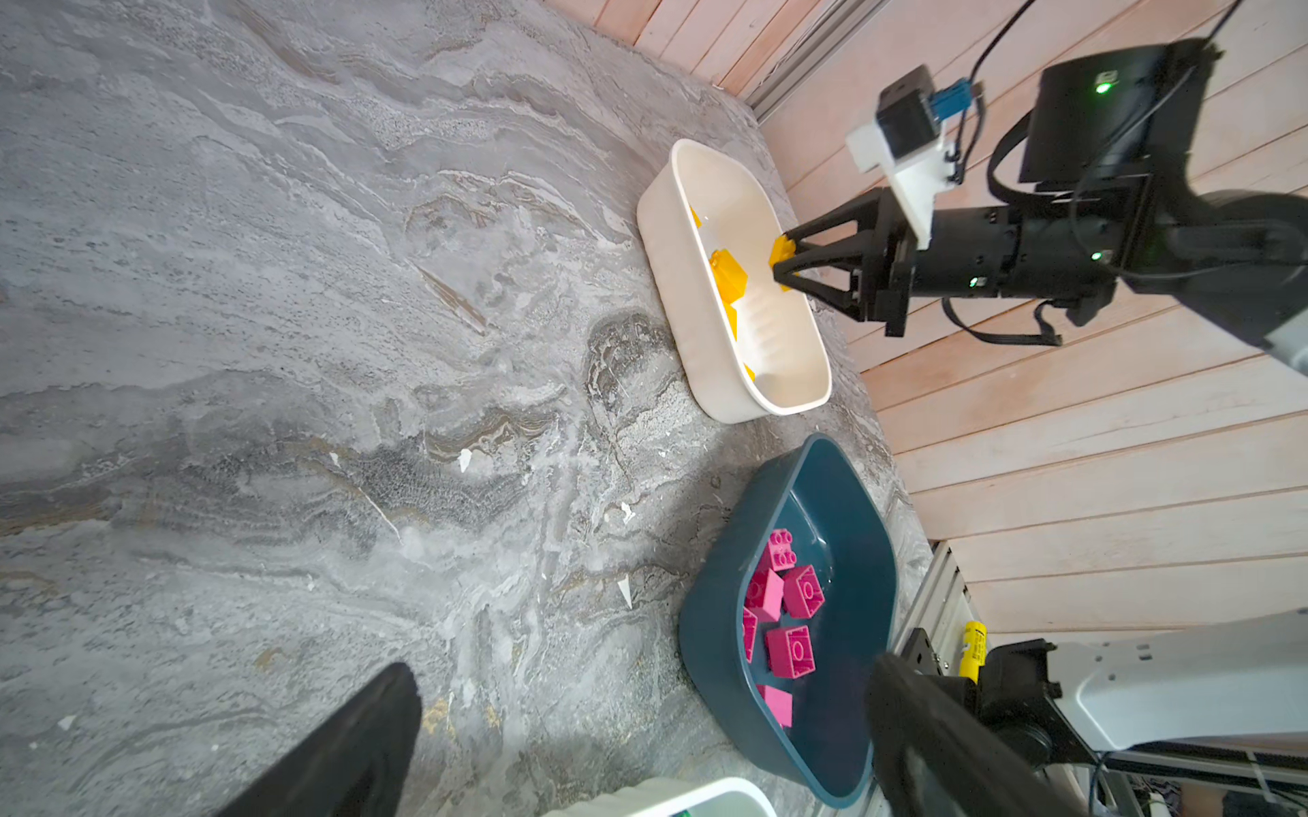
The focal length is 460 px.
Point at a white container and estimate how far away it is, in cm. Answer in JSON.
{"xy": [706, 182], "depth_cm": 46.3}
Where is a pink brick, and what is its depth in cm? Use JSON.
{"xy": [801, 591], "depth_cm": 38.4}
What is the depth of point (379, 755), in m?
0.08
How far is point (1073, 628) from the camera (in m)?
0.65
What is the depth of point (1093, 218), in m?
0.28
